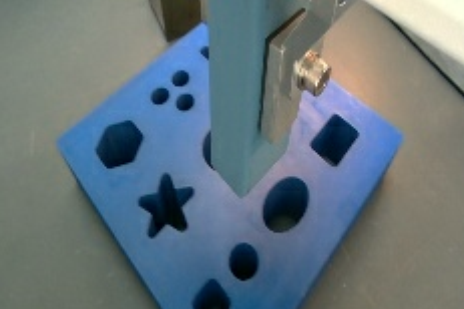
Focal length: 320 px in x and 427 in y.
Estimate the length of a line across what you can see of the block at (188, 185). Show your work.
Physical size ≈ 23.7 cm
Edge pixels: (83, 118), (321, 271)
Size in the image = sqrt((321 - 83)^2 + (271 - 118)^2) = 283 px
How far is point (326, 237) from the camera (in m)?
0.242
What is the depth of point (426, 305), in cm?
26.6
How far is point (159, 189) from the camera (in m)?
0.267
